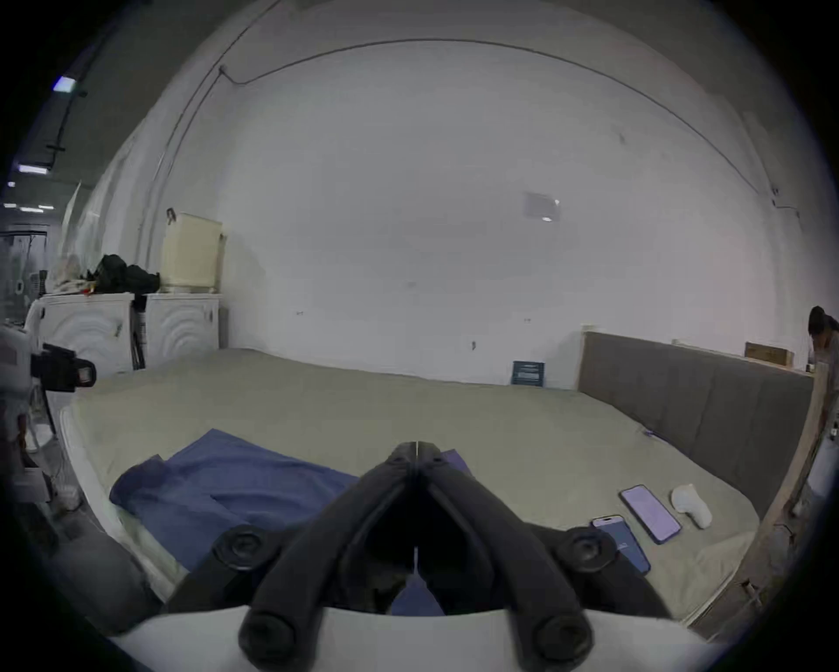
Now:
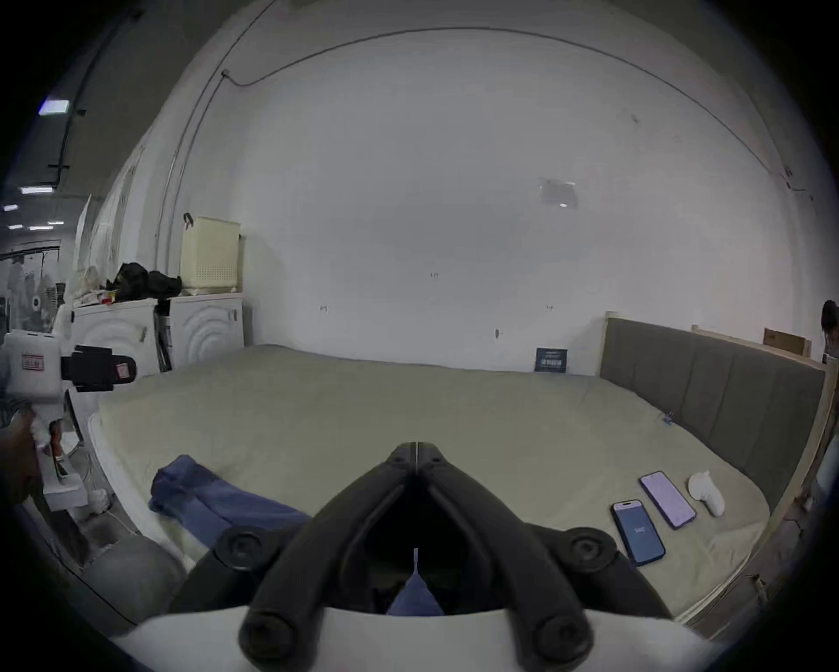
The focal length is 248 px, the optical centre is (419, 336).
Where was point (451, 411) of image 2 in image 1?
[424, 422]
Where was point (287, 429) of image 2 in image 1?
[253, 434]
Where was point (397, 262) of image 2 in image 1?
[376, 270]
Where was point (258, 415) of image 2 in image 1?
[225, 419]
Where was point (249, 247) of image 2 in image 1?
[229, 248]
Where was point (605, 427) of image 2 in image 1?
[584, 440]
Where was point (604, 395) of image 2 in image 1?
[582, 408]
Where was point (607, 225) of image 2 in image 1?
[589, 240]
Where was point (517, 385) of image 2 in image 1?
[496, 397]
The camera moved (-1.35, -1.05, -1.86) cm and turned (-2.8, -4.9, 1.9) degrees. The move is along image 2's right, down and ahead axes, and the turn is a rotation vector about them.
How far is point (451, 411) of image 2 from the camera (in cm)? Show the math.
In image 1: (424, 422)
Lens distortion: small
Without the rotation = (424, 422) rotated by (2.8, 4.9, -1.9) degrees = (448, 409)
Disparity in x = 448 − 451 = -3 px, too small to triangulate
Depth by eye ≈ 73.1 cm
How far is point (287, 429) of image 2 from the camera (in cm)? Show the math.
In image 1: (253, 434)
Lens distortion: too large to triangulate
Depth by eye ≈ 54.0 cm
